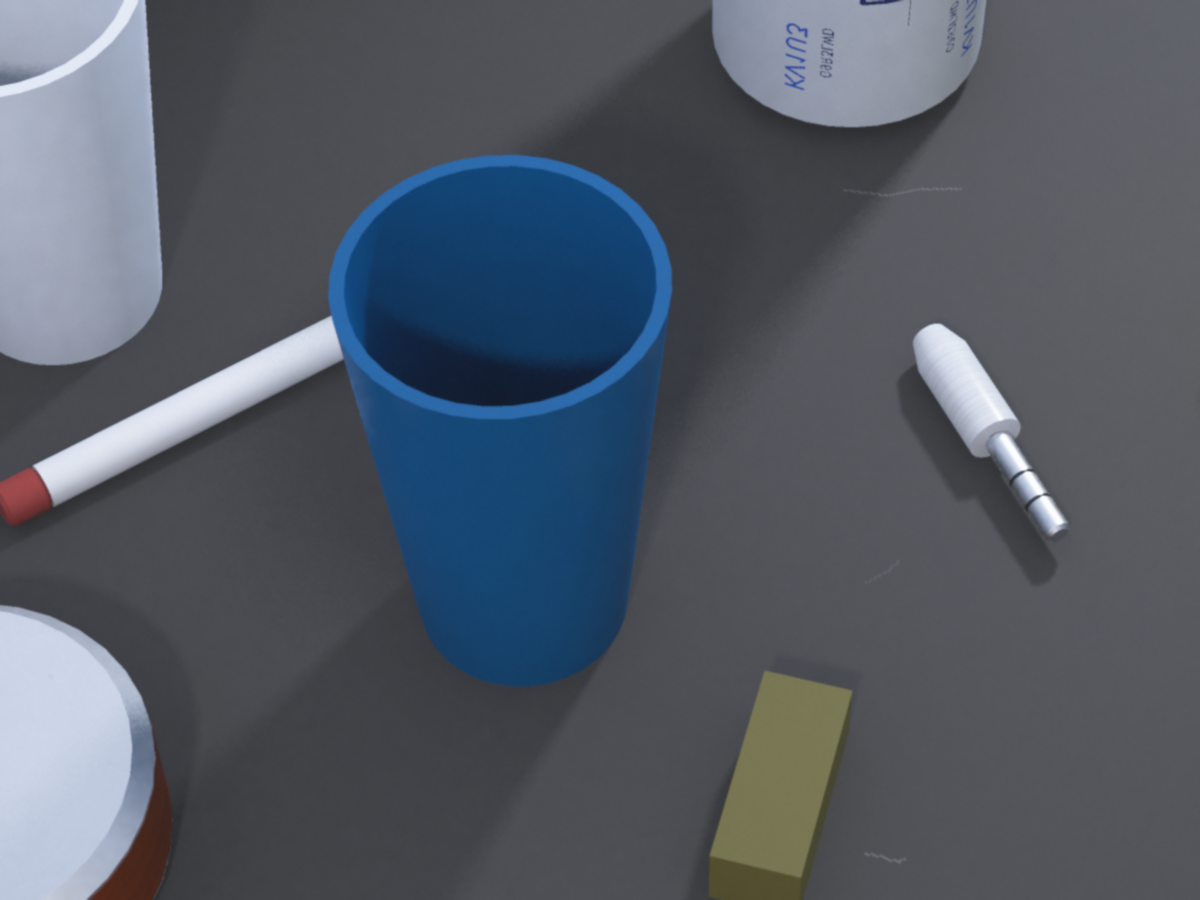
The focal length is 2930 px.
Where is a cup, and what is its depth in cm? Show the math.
Position in the image: (508, 329)
Endpoints: (374, 460), (659, 375)
Size in pixels = √((659 − 374)² + (460 − 375)²) = 297 px
Real size ≈ 6.1 cm
Distance = focal length × real size / size in pixels = 2930 × 6.1 / 297 = 60.2 cm
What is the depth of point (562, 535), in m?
0.591
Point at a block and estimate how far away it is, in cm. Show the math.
Position in the image: (780, 790)
Endpoints: (732, 780), (828, 806)
Size in pixels = √((828 − 732)² + (806 − 780)²) = 99 px
Real size ≈ 2.1 cm
Distance = focal length × real size / size in pixels = 2930 × 2.1 / 99 = 62.2 cm
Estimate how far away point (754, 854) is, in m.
0.597
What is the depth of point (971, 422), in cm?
67.1
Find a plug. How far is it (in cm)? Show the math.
Position in the image: (983, 420)
Endpoints: (969, 449), (1015, 418)
Size in pixels = √((1015 − 969)² + (449 − 418)²) = 55 px
Real size ≈ 1.3 cm
Distance = focal length × real size / size in pixels = 2930 × 1.3 / 55 = 69.3 cm
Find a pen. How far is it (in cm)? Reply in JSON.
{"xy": [168, 422], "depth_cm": 67.7}
